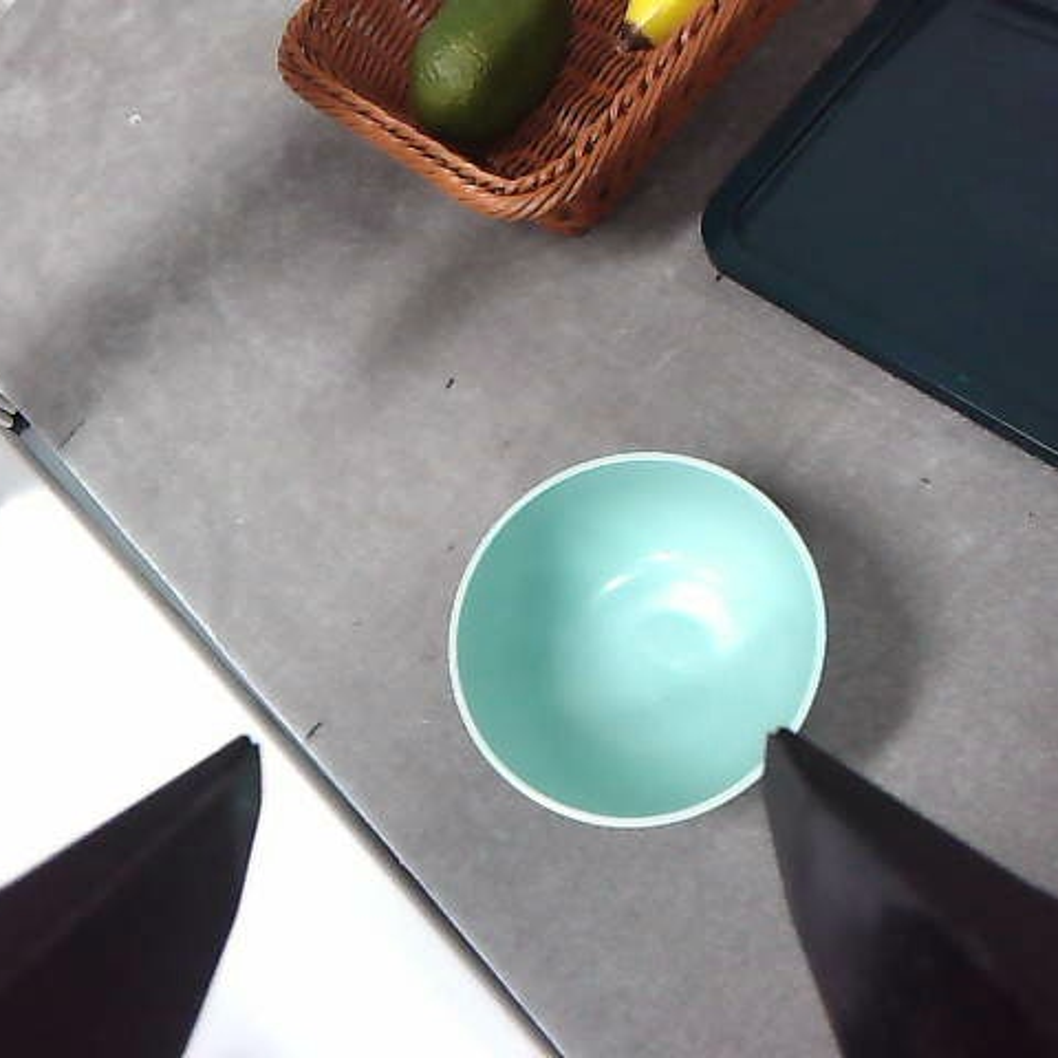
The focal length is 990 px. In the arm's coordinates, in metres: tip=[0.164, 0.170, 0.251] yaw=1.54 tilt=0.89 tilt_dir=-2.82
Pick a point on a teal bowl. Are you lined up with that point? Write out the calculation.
Teal bowl: pixel (635, 642)
Going straight down, the gripper lands at: (791, 909)
Error right in the image ≈ -0.044 m
Error up in the image ≈ 0.091 m
Image right, in the arm's axes = (cos(yaw), sin(yaw)) = (cos(1.54), sin(1.54)) = (0.031, 1.000)
Image up, in the arm's axes = (-sin(yaw), cos(yaw)) = (-1.000, 0.031)
Move = error right * image right + error up * image up = -0.044 * (0.031, 1.000) + 0.091 * (-1.000, 0.031) = (-0.092, -0.041) m
Target = tip + move = (0.164, 0.170) + (-0.092, -0.041) = (0.072, 0.129) m
Distance to move = sqrt((-0.092)^2 + (-0.041)^2) = 0.101 m
Lined up (within 0.02 m)? 0.101 >= 0.02, so no
